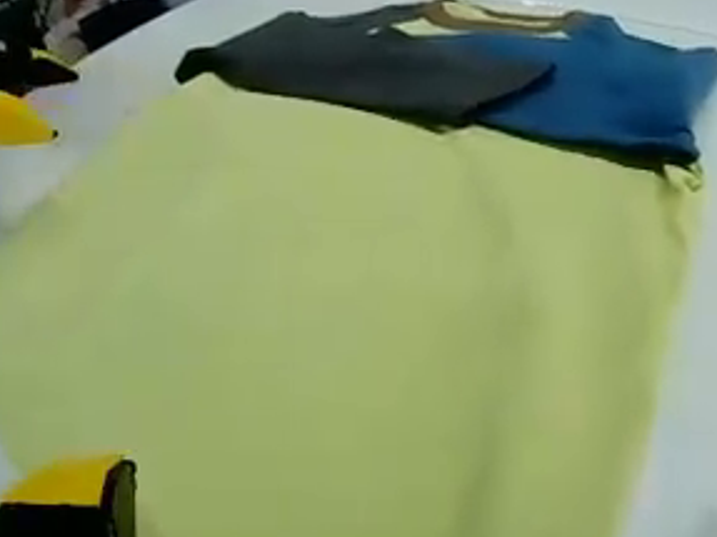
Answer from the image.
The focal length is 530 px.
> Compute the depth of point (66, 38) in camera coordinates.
263.8cm
